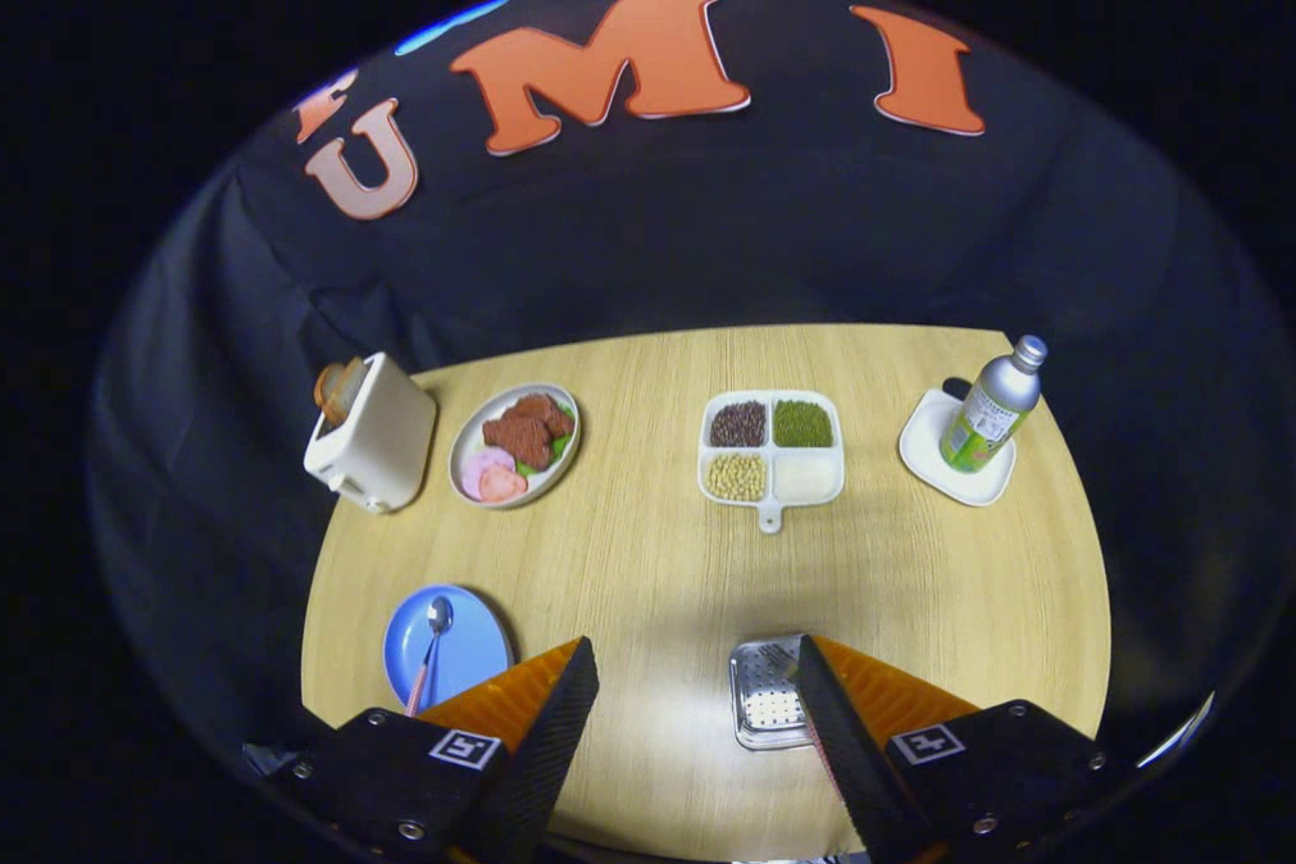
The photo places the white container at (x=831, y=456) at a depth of 44.0 cm.
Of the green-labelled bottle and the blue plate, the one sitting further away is the blue plate.
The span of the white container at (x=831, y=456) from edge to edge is 15.8 cm.
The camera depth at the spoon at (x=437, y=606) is 40.7 cm.
